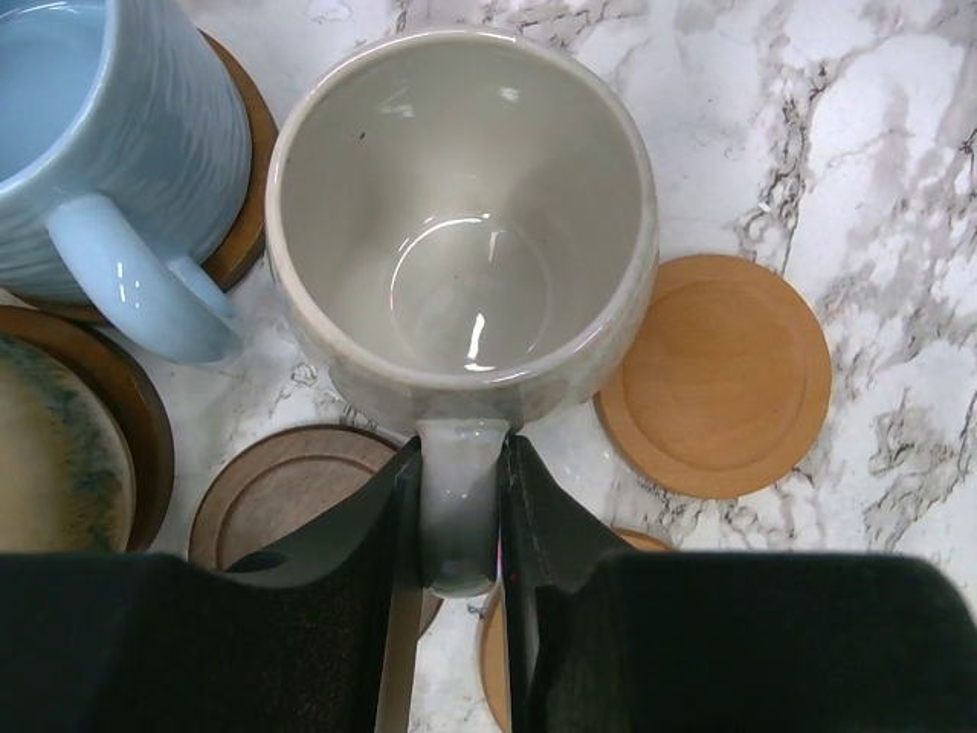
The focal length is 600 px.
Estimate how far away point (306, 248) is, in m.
0.131
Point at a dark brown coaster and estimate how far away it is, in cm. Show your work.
Position in the image: (296, 472)
Endpoints: (191, 539), (362, 432)
Size in the image = √((362 − 191)² + (539 − 432)²) = 202 px
True size ≈ 6.8 cm
Depth = focal length × true size ÷ size in the image = 600 × 6.8 ÷ 202 = 20.2 cm
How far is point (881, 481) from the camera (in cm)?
23.0
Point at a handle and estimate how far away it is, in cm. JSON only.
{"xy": [168, 306], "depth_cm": 13.6}
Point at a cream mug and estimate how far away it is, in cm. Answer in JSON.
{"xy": [463, 243], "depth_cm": 17.8}
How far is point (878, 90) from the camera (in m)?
0.235
